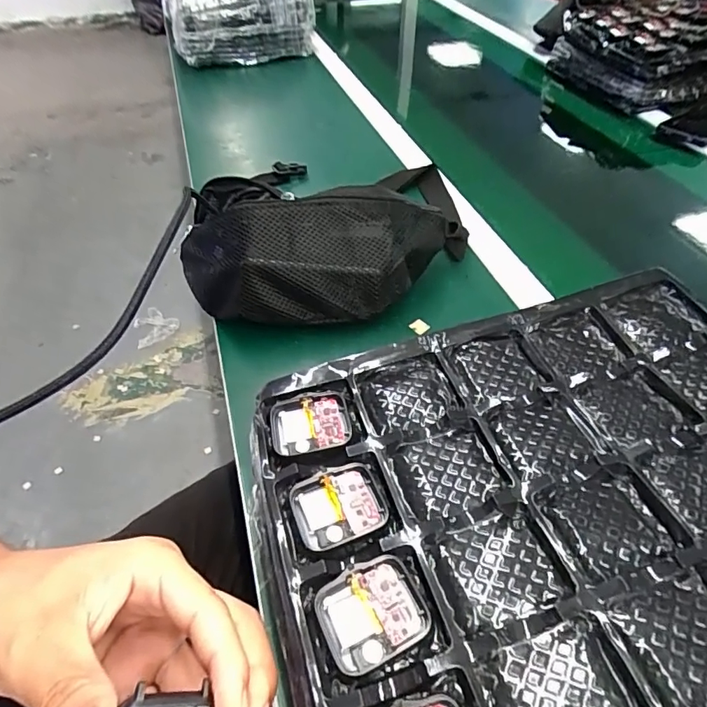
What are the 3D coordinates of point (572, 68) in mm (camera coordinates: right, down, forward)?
(426, -553, 926)

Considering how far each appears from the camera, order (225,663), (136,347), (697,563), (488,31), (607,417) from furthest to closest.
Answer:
(136,347) > (488,31) > (607,417) > (697,563) > (225,663)

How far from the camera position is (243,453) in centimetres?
37.4

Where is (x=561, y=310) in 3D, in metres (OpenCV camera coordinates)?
(0.135, -0.028, 0.307)

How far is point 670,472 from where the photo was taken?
235 millimetres

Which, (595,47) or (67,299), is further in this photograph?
(67,299)

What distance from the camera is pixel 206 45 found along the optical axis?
910 mm

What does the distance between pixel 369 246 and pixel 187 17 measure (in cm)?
74.8

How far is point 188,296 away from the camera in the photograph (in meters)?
1.60

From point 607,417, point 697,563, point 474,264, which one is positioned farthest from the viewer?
point 474,264

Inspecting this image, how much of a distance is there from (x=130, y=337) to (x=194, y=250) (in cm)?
108.7

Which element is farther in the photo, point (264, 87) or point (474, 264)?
point (264, 87)

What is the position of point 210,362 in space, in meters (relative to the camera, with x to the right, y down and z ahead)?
(-0.418, 0.028, 1.386)

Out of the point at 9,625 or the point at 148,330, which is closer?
the point at 9,625

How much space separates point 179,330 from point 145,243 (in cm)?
47.9

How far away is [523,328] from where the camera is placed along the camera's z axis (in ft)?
0.98

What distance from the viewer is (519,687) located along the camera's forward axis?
7.16 inches

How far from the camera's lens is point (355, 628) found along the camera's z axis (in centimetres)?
19.7

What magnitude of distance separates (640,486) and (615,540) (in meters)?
0.04

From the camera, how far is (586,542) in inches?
8.28

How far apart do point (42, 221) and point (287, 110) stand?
4.761 feet

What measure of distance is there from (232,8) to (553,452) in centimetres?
99.0

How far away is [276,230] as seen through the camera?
0.43 m
